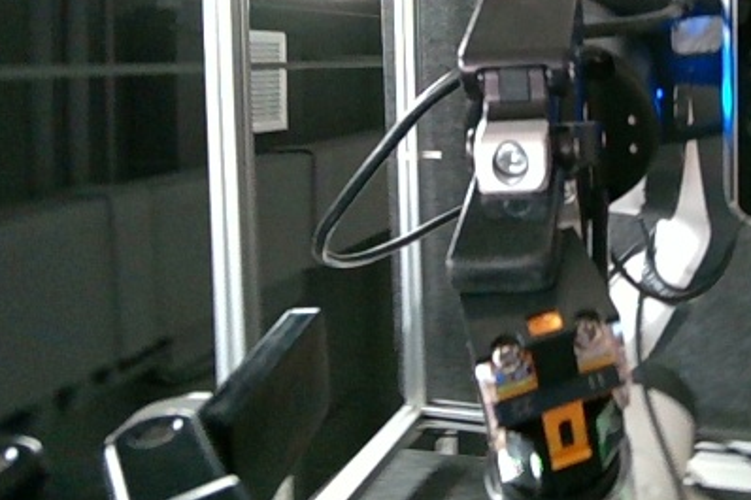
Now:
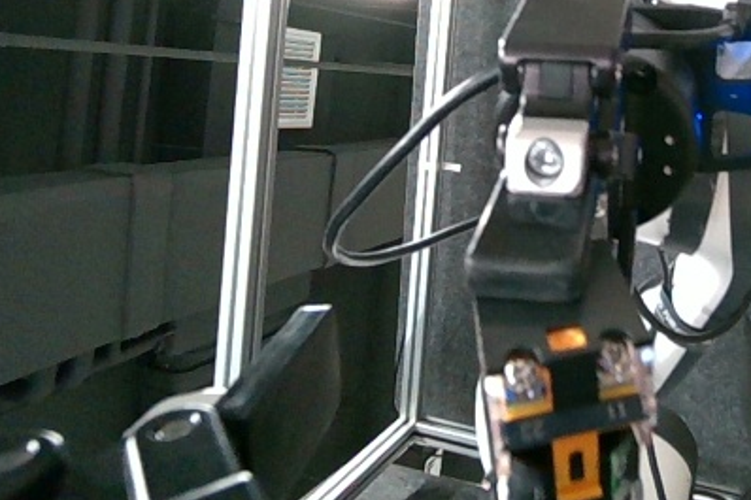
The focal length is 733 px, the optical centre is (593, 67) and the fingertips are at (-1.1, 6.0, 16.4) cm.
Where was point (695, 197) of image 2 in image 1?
[666, 165]
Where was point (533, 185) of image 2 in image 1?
[502, 185]
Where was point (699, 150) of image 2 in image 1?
[660, 126]
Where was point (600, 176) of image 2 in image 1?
[565, 168]
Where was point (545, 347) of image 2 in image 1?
[526, 333]
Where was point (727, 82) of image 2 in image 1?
[683, 56]
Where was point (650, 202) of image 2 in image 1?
[618, 180]
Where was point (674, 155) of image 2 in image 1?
[637, 134]
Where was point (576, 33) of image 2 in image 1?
[529, 37]
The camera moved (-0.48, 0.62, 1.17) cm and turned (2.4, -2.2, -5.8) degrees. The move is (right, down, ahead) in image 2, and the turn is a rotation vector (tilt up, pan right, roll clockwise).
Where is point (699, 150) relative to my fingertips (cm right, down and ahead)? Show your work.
Same point in image 1: (660, 126)
Lens distortion: small
Corrected for the turn = (660, 126) rotated by (-2.4, 2.2, 5.8) degrees = (681, 165)
Parallax in x = 681 - 699 = -18 px
Pixels from centre = 681 - 593 = 88 px
Depth = (focal length * move right - pixels from centre * move ahead) / parallax = (733 * (-0.48) - 88 * 1.17) / (-18) = (-351.84 - 102.96) / (-18) = -454.8 / (-18) = 25.3 cm
Right of the camera = (x - centre x) * depth / focal length = (699 - 593) * 25.3 / 733 = 3.7 cm
Down from the camera = (y - centre y) * depth / focal length = (150 - 67) * 25.3 / 733 = 2.9 cm
Offset = (right, down, depth) - fingertips = (3.7, 2.9, 25.3) - (-1.1, 6.0, 16.4) = (4.8, -3.1, 8.9) cm
Between the fingers? no
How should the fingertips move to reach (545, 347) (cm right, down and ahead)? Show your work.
Same point in image 1: (526, 333)
Lens distortion: small
Corrected for the turn = (526, 333) rotated by (-2.4, 2.2, 5.8) degrees = (525, 360)
Parallax in x = 525 - 545 = -20 px
Pixels from centre = 525 - 593 = -68 px
Depth = (focal length * move right - pixels from centre * move ahead) / parallax = (733 * (-0.48) - (-68) * 1.17) / (-20) = (-351.84 - (-79.56)) / (-20) = -272.28 / (-20) = 13.6 cm
Right of the camera = (x - centre x) * depth / focal length = (545 - 593) * 13.6 / 733 = -0.9 cm
Down from the camera = (y - centre y) * depth / focal length = (347 - 67) * 13.6 / 733 = 5.2 cm
Offset = (right, down, depth) - fingertips = (-0.9, 5.2, 13.6) - (-1.1, 6.0, 16.4) = (0.2, -0.8, -2.8) cm
Between the fingers? maybe
